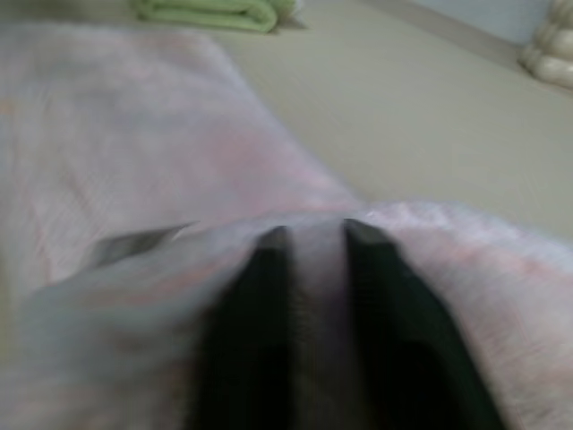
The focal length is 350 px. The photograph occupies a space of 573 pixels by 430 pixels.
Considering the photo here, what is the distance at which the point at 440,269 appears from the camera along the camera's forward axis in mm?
94

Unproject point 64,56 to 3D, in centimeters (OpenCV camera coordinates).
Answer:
(-11.2, -8.0, 17.9)

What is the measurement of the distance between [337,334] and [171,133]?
0.114 m

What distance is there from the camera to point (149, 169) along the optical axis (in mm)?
135

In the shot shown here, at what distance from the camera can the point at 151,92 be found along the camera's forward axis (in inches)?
6.87

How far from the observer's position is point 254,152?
153mm

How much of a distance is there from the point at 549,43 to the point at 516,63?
0.050m

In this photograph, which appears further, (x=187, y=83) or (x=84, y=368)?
(x=187, y=83)

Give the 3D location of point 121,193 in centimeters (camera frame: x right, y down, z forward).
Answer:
(-5.7, -0.7, 12.3)

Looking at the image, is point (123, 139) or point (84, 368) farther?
point (123, 139)

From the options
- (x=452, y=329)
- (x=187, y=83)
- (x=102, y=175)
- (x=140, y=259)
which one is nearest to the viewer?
(x=452, y=329)

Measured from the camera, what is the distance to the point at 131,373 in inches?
2.89

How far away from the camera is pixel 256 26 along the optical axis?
1.052 feet

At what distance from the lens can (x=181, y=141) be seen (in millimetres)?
152

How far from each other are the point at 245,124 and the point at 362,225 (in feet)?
0.309

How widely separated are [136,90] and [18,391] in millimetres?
141

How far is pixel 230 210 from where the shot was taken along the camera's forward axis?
0.125m

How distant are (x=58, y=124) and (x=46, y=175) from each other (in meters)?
0.033

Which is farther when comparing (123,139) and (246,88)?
(246,88)

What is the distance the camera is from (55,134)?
0.463 ft

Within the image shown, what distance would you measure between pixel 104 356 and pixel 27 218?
6.3 centimetres

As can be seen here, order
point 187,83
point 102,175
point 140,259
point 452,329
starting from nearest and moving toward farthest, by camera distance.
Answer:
point 452,329, point 140,259, point 102,175, point 187,83

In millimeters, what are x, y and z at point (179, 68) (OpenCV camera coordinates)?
(-57, -80, 193)
